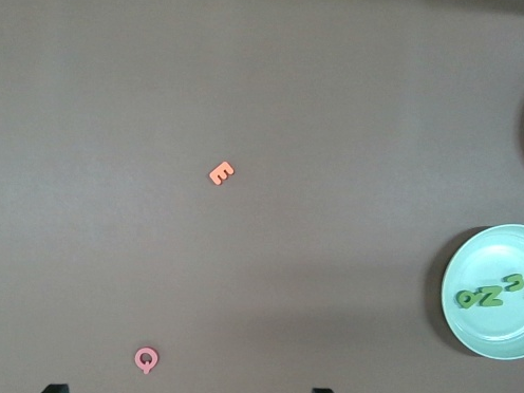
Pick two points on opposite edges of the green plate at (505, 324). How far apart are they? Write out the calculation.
True size ≈ 19.4 cm
Opposite edges: (496, 226), (496, 358)
Size in pixels = 358 - 226 = 132 px
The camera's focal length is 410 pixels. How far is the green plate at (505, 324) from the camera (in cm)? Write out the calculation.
Distance from the camera = focal length · true size / size in pixels = 410 · 19.4 / 132 = 60.3 cm
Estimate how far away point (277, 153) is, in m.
0.592
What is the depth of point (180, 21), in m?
0.578
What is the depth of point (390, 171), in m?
0.599
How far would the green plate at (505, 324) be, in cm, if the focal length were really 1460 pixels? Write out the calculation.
Distance from the camera = focal length · true size / size in pixels = 1460 · 19.4 / 132 = 214.6 cm
